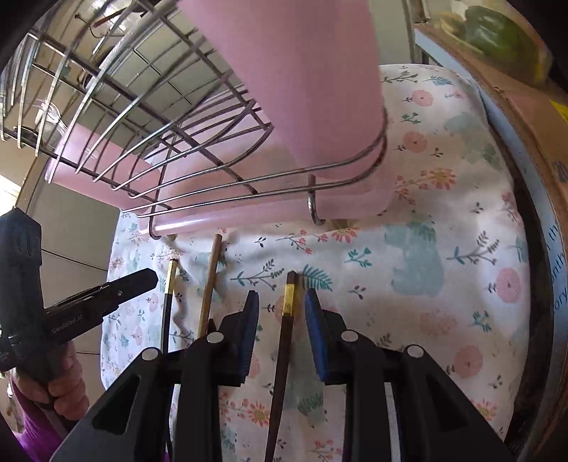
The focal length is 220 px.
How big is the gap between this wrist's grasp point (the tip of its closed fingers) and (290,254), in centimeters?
4.3

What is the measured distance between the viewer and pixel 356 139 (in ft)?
0.285

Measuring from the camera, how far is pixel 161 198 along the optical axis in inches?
7.44

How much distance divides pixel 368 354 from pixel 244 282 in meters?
0.119

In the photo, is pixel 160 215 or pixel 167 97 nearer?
pixel 160 215

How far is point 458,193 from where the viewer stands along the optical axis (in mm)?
111

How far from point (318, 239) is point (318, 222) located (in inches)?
1.00

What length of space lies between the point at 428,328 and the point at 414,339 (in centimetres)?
1.1

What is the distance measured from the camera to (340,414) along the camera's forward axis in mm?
109

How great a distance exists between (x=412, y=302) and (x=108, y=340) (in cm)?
39.3

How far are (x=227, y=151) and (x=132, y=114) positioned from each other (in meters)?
1.042

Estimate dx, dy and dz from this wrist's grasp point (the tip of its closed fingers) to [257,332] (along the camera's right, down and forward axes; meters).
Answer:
(-0.020, 0.032, 0.025)

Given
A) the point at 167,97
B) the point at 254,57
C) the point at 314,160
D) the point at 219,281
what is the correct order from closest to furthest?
1. the point at 254,57
2. the point at 314,160
3. the point at 219,281
4. the point at 167,97

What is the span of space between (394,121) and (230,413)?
11.19 inches

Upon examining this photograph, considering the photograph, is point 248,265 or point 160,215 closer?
point 248,265

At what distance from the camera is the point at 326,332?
0.084 meters

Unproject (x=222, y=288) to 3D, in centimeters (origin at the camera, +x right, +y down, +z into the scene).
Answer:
(-5.0, 3.9, 17.6)

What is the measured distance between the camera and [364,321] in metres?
0.126

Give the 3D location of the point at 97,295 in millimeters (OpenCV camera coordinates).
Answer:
(-134, 38, 113)

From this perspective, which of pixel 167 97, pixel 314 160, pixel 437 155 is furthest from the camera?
pixel 167 97

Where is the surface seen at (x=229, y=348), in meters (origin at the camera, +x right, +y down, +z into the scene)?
(-0.021, 0.042, 0.078)

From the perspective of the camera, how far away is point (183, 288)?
19.7 centimetres

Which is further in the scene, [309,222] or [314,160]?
[309,222]

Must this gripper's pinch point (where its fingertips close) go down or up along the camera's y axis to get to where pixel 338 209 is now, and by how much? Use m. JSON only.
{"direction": "up", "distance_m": 0.056}

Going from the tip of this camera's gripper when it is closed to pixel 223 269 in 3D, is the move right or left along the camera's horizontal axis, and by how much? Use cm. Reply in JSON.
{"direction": "left", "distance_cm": 5.1}

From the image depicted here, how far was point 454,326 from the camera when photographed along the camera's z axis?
0.096 meters

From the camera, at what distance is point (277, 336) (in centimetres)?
14.8
